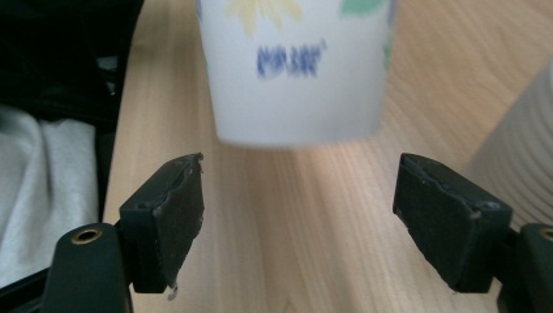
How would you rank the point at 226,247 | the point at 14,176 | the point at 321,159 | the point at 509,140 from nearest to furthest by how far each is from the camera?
the point at 509,140 → the point at 226,247 → the point at 321,159 → the point at 14,176

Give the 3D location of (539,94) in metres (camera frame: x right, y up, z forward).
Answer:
(0.090, 0.021, 0.096)

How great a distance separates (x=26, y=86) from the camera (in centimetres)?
27.9

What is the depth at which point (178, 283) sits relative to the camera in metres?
0.18

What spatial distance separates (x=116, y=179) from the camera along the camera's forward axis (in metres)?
0.23

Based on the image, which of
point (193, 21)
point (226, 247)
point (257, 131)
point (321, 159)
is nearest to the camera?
point (257, 131)

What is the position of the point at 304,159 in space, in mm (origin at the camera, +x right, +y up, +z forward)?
(21, -3, 209)

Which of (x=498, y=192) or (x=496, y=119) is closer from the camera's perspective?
(x=498, y=192)

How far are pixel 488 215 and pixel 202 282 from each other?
16.0 centimetres

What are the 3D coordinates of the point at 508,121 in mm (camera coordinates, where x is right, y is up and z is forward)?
(95, 14, 115)

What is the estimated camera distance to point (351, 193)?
0.618 ft

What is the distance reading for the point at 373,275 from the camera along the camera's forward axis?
160 millimetres

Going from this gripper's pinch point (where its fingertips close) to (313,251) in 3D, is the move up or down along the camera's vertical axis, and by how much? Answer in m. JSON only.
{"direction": "down", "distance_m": 0.052}

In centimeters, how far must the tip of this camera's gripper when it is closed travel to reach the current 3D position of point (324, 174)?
9.1

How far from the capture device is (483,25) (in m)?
0.25

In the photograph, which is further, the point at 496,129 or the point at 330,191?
the point at 330,191

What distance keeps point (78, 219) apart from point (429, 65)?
306 millimetres

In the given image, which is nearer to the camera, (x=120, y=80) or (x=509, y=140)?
(x=509, y=140)

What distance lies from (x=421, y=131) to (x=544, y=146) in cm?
11.2

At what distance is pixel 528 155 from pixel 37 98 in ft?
1.25

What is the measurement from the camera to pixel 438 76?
0.745ft

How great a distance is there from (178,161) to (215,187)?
0.396ft

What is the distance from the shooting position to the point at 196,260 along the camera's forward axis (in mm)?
184

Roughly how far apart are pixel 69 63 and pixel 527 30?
1.470 feet

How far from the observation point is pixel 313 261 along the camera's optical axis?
0.17 m

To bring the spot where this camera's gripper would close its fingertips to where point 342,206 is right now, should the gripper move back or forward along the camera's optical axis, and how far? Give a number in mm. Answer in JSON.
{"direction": "forward", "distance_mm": 73}

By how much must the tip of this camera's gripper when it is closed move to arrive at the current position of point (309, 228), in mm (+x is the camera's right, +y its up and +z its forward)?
(13, -40, 69)
